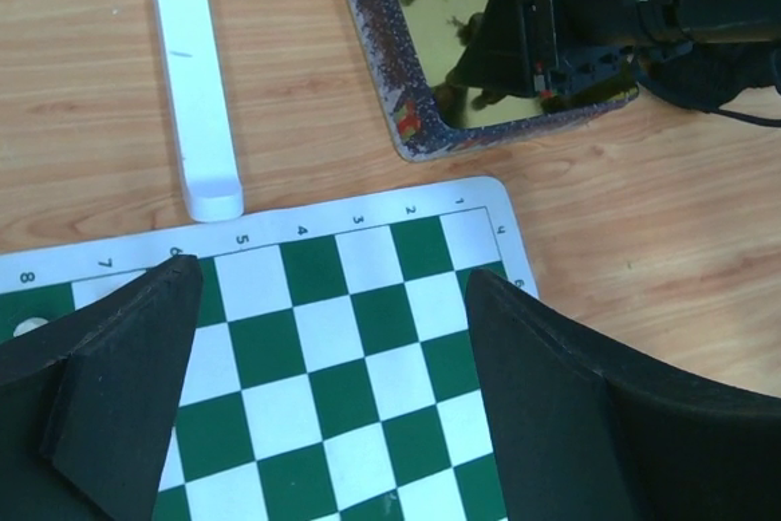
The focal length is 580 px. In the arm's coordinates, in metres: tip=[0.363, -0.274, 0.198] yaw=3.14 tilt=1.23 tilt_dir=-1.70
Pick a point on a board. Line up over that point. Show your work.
Board: pixel (330, 423)
Going straight down, the gripper lands at: (226, 344)
Offset right in the picture ≈ 0.061 m
Offset up in the picture ≈ -0.040 m
Picture right, in the arm's axes = (cos(yaw), sin(yaw)) = (cos(3.14), sin(3.14)) = (-1.000, 0.002)
Picture up, in the arm's axes = (-sin(yaw), cos(yaw)) = (-0.002, -1.000)
Move = offset right × picture right + offset up × picture up = 0.061 × (-1.000, 0.002) + (-0.040) × (-0.002, -1.000) = (-0.061, 0.040) m
New position = tip + move = (0.363, -0.274) + (-0.061, 0.040) = (0.302, -0.234) m
Length of the move = √((-0.061)² + 0.040²) = 0.073 m
Lined up before the move (within 0.02 m)? 0.073 ≥ 0.02, so no
